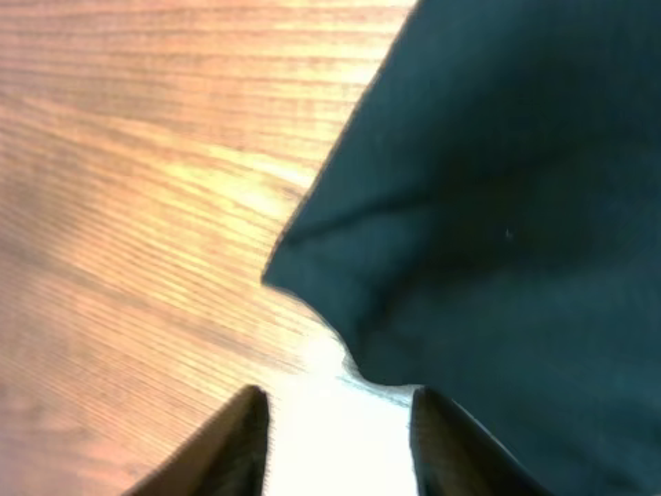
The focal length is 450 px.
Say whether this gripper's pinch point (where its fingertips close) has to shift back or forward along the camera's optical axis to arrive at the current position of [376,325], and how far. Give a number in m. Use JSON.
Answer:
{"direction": "forward", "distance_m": 0.063}

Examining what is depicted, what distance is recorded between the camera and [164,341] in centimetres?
19.9

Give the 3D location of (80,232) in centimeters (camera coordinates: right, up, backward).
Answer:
(-11.4, 0.7, -20.5)

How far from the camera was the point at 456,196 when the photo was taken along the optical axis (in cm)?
13.9

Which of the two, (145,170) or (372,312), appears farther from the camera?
(145,170)

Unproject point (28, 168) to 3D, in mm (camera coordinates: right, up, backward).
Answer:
(-141, 37, -209)

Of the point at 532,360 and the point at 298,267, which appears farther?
the point at 298,267

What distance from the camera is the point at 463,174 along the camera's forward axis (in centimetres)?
13.7

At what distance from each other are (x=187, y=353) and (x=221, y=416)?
128 mm

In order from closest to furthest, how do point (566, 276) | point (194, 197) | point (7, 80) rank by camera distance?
point (566, 276)
point (194, 197)
point (7, 80)

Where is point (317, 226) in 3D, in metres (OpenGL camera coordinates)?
(-0.005, 0.008, -0.159)

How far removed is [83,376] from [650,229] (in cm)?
24.7

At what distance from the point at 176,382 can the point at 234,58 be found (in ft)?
0.457

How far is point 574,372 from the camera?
135 mm

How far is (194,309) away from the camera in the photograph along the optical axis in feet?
0.621

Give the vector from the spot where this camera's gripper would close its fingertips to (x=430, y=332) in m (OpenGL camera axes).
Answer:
(0.033, 0.006, -0.056)

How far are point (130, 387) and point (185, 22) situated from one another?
0.535ft

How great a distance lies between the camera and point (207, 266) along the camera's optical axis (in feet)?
0.597

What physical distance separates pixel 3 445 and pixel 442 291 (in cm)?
27.9

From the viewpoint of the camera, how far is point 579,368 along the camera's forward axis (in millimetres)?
135

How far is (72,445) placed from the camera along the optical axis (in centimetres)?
24.1

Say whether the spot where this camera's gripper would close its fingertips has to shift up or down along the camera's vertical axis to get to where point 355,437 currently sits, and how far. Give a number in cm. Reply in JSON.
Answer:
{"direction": "down", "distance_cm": 3.8}

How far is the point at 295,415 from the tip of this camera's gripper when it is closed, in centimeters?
9.3

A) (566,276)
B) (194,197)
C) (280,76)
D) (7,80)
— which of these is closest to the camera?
(566,276)

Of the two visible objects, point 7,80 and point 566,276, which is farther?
point 7,80

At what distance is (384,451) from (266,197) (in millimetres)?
105

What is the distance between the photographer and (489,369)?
146 mm
